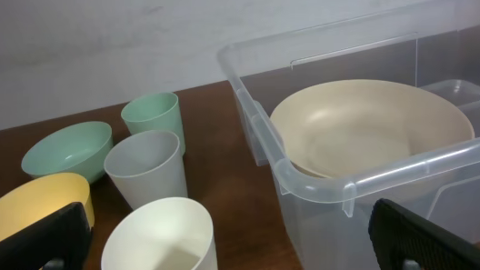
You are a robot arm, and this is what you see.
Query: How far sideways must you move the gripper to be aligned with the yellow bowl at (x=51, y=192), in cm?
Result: 21.1 cm to the left, roughly.
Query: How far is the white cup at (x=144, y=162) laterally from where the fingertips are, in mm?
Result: I'd say 100 mm to the left.
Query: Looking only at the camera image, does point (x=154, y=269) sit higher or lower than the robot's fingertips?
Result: Point (x=154, y=269) is lower in the camera image.
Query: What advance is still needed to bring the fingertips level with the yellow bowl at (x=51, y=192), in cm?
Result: 19.3 cm.
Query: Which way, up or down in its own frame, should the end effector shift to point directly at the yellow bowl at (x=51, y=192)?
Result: The gripper should go down.
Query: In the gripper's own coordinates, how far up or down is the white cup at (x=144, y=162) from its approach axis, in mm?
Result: It's 124 mm down.
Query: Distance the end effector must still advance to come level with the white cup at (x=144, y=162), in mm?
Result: That'd be 203 mm.
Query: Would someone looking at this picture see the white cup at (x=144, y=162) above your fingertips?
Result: Yes.
